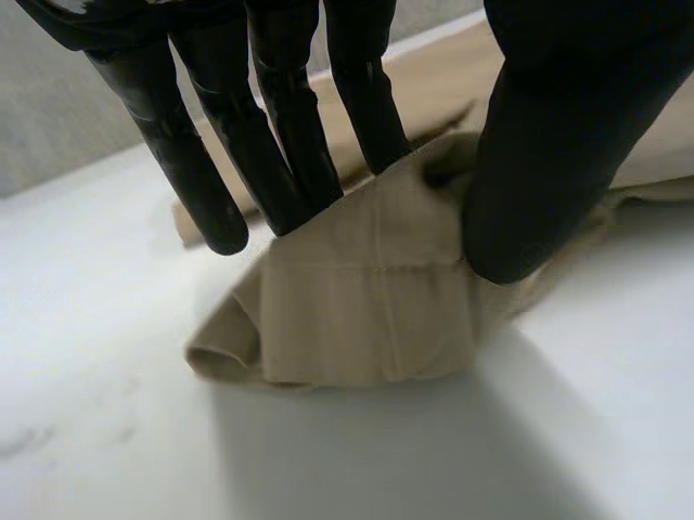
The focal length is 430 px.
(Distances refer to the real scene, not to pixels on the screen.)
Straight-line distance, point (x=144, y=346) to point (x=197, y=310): 3 centimetres.
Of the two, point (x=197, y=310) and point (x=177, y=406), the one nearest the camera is point (x=177, y=406).
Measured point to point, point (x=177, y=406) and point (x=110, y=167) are 52 centimetres apart.
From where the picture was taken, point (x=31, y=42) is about 55 centimetres away.
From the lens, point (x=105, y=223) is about 36 centimetres away.
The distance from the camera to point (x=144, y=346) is 19 centimetres.
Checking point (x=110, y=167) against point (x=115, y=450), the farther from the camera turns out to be point (x=110, y=167).
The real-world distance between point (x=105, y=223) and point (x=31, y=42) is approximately 38 centimetres.
